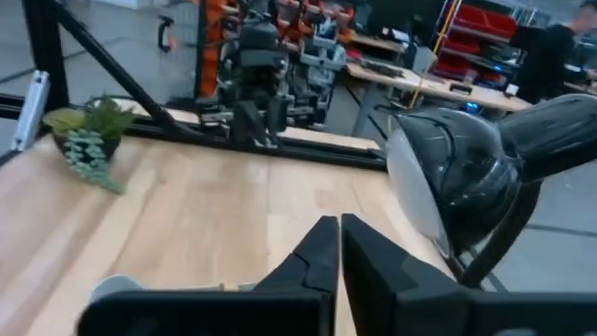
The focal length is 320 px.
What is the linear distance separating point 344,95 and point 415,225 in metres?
3.660

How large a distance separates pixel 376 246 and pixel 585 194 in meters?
4.440

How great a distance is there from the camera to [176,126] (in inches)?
26.94

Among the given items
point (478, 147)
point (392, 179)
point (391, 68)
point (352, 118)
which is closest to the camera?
point (478, 147)

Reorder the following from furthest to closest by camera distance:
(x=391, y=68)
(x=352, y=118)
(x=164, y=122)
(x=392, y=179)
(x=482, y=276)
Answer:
1. (x=352, y=118)
2. (x=391, y=68)
3. (x=164, y=122)
4. (x=482, y=276)
5. (x=392, y=179)

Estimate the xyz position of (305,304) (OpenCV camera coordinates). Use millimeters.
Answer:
(1, 15, 35)

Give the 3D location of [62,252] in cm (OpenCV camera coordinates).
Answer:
(-29.1, 10.5, 39.2)

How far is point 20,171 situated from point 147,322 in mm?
628

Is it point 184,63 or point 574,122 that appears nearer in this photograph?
point 574,122

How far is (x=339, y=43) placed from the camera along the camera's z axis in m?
2.169

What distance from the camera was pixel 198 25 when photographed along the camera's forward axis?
7.837ft

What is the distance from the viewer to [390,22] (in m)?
4.026

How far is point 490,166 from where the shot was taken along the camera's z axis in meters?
0.227

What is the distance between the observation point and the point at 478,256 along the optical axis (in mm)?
361

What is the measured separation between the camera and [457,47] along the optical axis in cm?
371.2

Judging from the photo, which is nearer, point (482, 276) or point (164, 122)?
point (482, 276)

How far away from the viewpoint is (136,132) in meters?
0.668

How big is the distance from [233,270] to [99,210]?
22.1 cm

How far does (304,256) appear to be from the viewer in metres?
0.072

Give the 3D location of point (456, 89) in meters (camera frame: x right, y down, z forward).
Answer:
(1.265, -0.626, 2.512)

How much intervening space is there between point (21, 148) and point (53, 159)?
0.058 metres

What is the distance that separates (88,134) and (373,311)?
573mm

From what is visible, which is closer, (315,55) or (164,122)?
(164,122)
